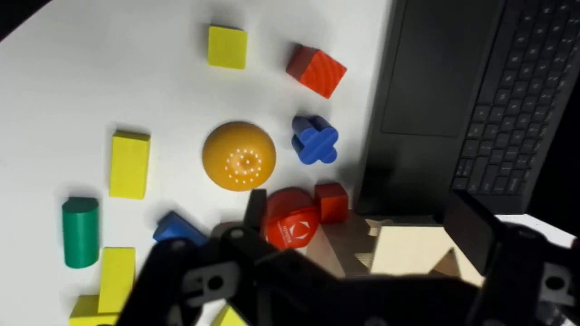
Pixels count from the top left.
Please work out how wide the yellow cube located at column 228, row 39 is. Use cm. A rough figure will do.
3 cm

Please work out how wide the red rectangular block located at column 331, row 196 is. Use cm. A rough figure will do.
3 cm

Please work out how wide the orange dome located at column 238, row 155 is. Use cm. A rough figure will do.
7 cm

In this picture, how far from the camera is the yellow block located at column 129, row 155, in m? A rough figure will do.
0.30 m

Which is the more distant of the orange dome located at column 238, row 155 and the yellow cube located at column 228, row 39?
the orange dome

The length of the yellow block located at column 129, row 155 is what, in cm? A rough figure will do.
6 cm

